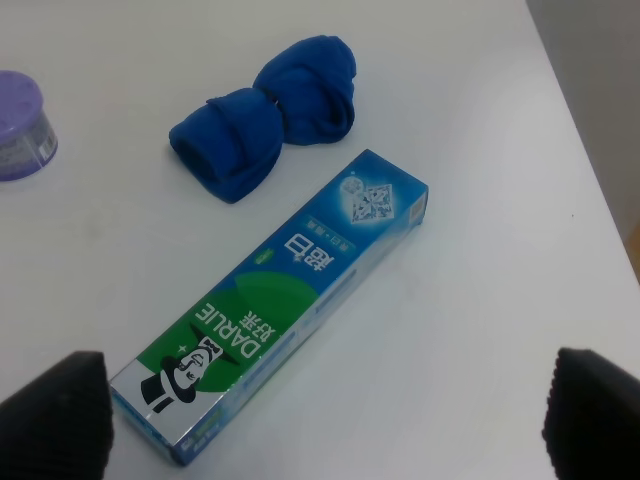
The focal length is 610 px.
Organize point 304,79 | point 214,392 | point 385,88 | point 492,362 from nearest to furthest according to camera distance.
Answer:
point 214,392 → point 492,362 → point 304,79 → point 385,88

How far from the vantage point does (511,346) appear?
16.09 inches

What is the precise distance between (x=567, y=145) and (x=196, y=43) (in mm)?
352

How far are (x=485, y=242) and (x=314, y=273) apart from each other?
150mm

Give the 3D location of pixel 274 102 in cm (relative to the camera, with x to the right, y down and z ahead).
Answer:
(-3.7, -10.8, 47.5)

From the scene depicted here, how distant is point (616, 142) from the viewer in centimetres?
112.3

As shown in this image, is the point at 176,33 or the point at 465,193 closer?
the point at 465,193

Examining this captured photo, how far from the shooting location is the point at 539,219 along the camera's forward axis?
1.555 feet

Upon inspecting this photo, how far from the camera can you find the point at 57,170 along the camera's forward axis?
489 mm

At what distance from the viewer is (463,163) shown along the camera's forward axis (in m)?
0.506

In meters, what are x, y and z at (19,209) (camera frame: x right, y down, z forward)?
(-0.229, -0.024, 0.466)

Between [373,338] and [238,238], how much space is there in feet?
0.415

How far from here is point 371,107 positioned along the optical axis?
54.2cm

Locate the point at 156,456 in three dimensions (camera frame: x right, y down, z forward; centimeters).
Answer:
(-9.7, 12.7, 36.1)

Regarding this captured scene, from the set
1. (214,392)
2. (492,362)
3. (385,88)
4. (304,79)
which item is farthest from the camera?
(385,88)

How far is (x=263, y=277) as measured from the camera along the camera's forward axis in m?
0.382

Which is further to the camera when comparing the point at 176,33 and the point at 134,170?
the point at 176,33

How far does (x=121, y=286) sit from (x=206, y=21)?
0.307 metres

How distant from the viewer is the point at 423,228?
0.466 metres

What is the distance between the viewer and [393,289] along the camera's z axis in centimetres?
43.3

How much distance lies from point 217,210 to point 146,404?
0.576 ft

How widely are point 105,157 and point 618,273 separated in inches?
15.94
